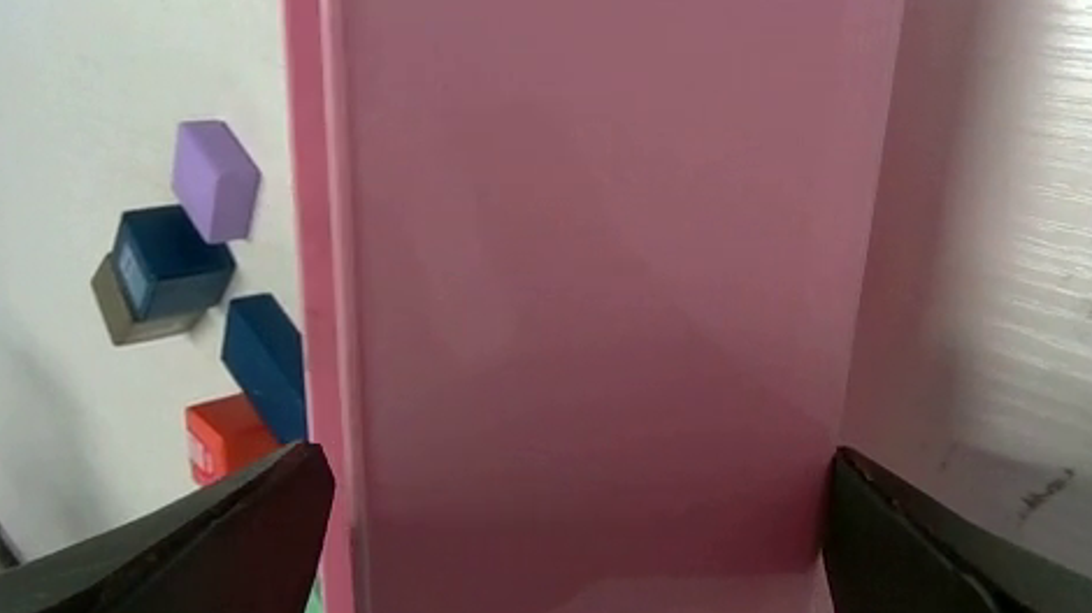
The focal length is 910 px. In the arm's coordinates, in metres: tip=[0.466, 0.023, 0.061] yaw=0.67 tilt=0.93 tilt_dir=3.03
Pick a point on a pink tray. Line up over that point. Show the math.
Pink tray: at (588, 256)
Going straight down, the gripper lands at: (573, 465)
Gap right in the picture ≈ 0.018 m
Gap up in the picture ≈ 0.038 m
Picture right, in the arm's axes = (cos(yaw), sin(yaw)) = (cos(0.67), sin(0.67)) = (0.784, 0.621)
Picture up, in the arm's axes = (-sin(yaw), cos(yaw)) = (-0.621, 0.784)
Move = gap right × picture right + gap up × picture up = 0.018 × (0.784, 0.621) + 0.038 × (-0.621, 0.784) = (-0.009, 0.041) m
New position = tip + move = (0.466, 0.023) + (-0.009, 0.041) = (0.457, 0.064) m
Distance to move = √((-0.009)² + 0.041²) = 0.042 m
Lined up before the move (within 0.02 m)? 0.042 ≥ 0.02, so no
